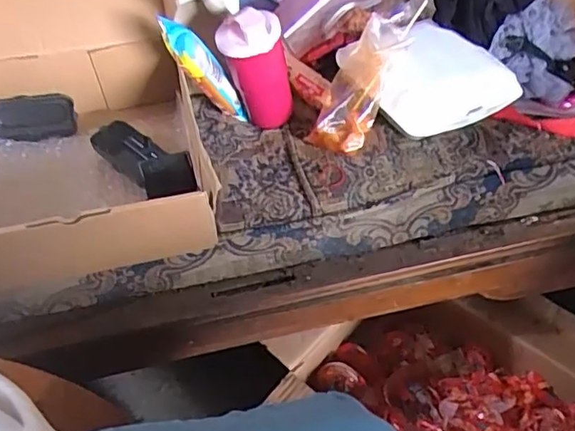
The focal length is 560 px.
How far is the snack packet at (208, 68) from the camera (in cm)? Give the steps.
Opposite edges: (157, 16), (247, 120)
Physical size ≈ 16.4 cm
Size in the image = √((247 - 157)² + (120 - 16)²) = 138 px
Depth = focal length · physical size / size in the image = 560 · 16.4 / 138 = 66.6 cm
